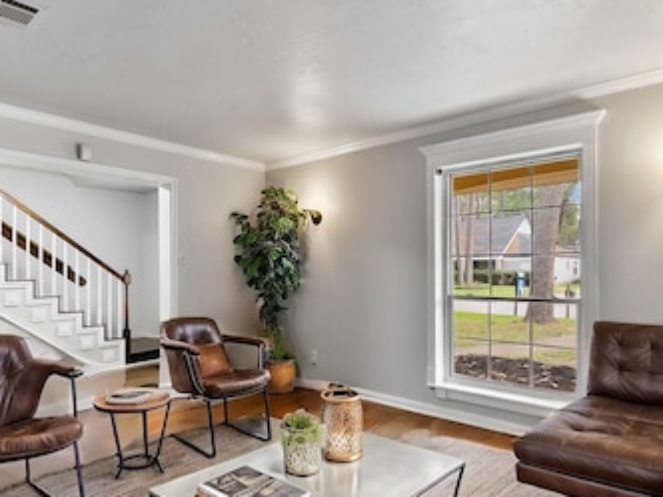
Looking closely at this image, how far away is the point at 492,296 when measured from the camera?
392cm

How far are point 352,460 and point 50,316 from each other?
15.1 feet

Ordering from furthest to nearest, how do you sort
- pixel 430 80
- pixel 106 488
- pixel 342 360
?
pixel 342 360, pixel 430 80, pixel 106 488

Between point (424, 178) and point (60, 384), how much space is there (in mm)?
4125

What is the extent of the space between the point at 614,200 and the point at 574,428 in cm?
166

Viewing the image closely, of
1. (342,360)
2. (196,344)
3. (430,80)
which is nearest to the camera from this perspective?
(430,80)

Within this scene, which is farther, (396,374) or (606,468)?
(396,374)

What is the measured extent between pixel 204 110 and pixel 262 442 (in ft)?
8.24

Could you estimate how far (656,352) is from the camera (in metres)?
2.76

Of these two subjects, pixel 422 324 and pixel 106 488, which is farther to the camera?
pixel 422 324

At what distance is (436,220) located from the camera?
416 centimetres

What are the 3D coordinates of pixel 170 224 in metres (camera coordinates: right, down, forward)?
(-1.56, -0.22, 4.72)

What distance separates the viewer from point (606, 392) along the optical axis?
2.84m

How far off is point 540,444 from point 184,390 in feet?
7.77

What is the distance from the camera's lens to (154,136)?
4491 mm

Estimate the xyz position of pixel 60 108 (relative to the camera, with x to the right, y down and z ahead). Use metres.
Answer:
(-2.07, -1.06, 3.76)

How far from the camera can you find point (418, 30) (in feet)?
8.42

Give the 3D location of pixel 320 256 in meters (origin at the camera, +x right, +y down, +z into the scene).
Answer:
(-0.11, 0.09, 4.99)

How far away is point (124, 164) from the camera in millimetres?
4372

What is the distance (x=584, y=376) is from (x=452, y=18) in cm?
253

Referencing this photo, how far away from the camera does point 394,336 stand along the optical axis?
438cm

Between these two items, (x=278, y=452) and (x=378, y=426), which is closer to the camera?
(x=278, y=452)

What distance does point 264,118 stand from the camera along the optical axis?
3.97 meters
